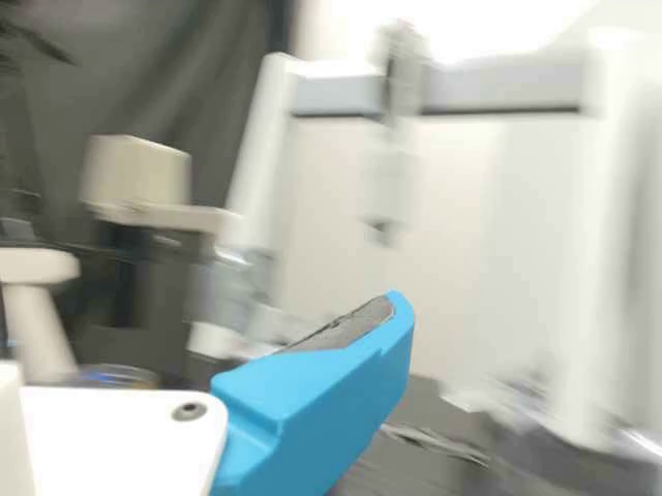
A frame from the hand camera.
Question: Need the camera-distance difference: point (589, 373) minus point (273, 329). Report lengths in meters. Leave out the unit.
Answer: -0.147

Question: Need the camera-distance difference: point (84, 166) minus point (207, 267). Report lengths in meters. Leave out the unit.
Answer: 0.605

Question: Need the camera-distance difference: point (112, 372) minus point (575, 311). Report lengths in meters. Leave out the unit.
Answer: 0.235

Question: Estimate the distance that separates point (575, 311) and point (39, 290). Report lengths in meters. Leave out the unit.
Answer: 0.612

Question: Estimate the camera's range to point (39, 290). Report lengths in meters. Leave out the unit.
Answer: 0.589

